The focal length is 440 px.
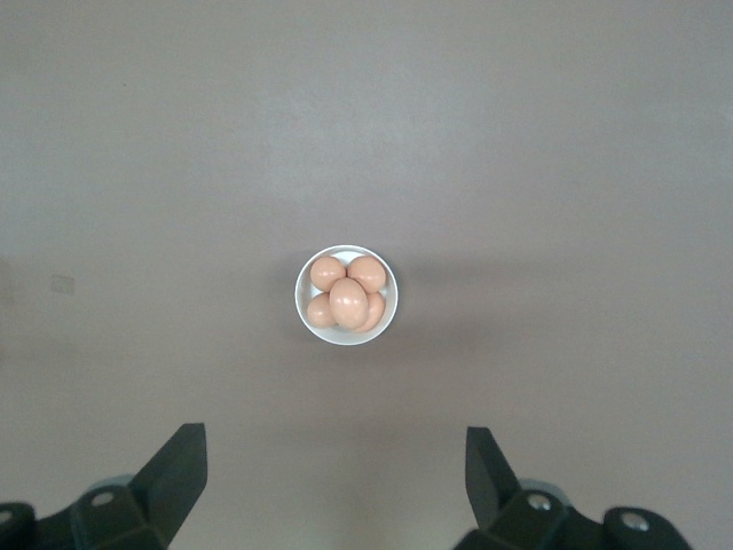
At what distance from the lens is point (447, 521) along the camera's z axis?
0.620 meters

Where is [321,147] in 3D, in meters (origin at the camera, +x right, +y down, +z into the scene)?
(-0.057, -0.154, 0.528)

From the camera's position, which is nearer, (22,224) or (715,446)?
(22,224)

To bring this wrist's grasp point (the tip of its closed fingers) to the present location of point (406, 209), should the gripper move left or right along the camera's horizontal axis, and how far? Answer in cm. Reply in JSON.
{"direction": "right", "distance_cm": 5.5}

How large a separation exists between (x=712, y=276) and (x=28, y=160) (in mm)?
860

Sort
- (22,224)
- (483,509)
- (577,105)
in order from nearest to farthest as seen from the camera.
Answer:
(483,509)
(577,105)
(22,224)

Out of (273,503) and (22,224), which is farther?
(273,503)

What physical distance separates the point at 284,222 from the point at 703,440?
62.7 cm

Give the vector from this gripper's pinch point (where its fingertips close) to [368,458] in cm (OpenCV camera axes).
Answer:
(0.9, 18.9, 44.0)

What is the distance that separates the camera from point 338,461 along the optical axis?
0.605 m

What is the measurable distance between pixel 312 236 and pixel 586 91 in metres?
0.366

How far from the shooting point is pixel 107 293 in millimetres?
566

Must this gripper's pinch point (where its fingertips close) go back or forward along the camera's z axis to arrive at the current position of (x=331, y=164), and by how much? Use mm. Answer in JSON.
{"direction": "forward", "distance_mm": 368}

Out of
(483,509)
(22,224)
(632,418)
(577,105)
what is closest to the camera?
(483,509)

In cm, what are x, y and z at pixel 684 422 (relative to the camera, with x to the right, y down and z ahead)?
(42.1, 19.5, 58.7)

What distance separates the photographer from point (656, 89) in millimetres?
511

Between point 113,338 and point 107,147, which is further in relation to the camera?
point 113,338

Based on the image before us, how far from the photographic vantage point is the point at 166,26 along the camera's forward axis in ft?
1.662

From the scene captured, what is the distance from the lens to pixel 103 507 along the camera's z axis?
0.339 feet

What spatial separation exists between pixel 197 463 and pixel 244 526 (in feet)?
1.896

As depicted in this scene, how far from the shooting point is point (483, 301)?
56.0 cm

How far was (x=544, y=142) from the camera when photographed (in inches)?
20.60

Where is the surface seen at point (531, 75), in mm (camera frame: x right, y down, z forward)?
(188, -234, 510)

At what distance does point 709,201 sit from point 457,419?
41.3 centimetres

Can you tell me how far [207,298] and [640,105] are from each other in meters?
0.574

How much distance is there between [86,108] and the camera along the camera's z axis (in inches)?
20.64

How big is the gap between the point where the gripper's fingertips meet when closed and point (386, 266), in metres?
0.355
